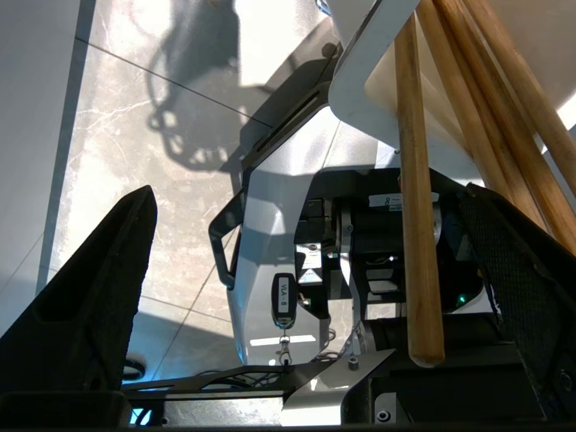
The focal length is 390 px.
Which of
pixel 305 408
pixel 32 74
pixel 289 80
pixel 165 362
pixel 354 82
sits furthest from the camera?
pixel 165 362

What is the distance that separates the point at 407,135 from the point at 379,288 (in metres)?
0.620

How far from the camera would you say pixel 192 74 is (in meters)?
0.680

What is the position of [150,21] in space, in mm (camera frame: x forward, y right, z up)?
(624, -222, 311)

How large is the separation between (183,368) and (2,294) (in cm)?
70.6

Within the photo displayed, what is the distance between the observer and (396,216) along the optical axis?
1.896ft

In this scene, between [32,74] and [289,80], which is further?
[289,80]

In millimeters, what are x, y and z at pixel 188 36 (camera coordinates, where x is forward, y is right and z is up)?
(642, -165, 295)

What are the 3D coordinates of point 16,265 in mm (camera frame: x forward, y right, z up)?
(693, -492, -90)

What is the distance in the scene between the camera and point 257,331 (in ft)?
2.305

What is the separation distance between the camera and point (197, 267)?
0.962m

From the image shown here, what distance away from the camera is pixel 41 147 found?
2.042 feet

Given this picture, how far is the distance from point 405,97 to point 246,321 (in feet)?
2.021

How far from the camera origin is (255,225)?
0.582 metres

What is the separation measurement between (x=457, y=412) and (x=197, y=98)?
62.1 centimetres

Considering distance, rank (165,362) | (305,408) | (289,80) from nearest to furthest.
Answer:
(305,408) < (289,80) < (165,362)

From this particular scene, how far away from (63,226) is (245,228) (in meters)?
0.513

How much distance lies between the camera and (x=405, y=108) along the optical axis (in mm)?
125

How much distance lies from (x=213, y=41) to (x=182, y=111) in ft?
0.460

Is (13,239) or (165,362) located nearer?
(13,239)

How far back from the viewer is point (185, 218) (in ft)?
2.849

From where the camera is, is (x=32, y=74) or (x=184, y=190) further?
(x=184, y=190)

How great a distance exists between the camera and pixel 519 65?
0.134 metres
